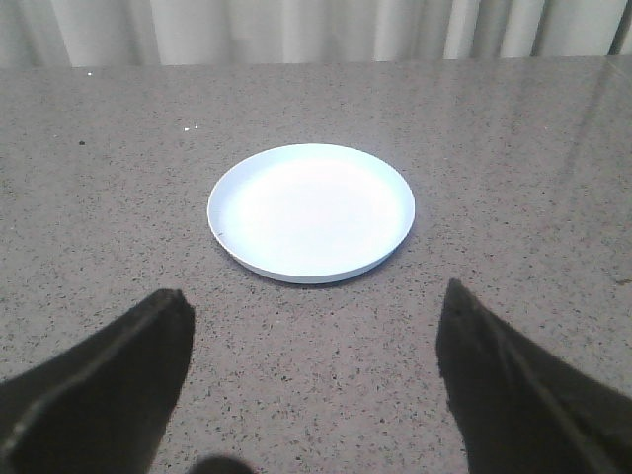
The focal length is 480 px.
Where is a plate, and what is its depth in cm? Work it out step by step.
Location: (308, 212)
Edge pixels: (207, 213), (414, 213)
Span in the image = 414 − 207 = 207 px
Physical span ≈ 17.9 cm
Depth = focal length × physical span / span in the image = 480 × 17.9 / 207 = 41.5 cm
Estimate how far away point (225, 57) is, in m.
0.721
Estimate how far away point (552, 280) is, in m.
0.380
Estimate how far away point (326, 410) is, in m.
0.304
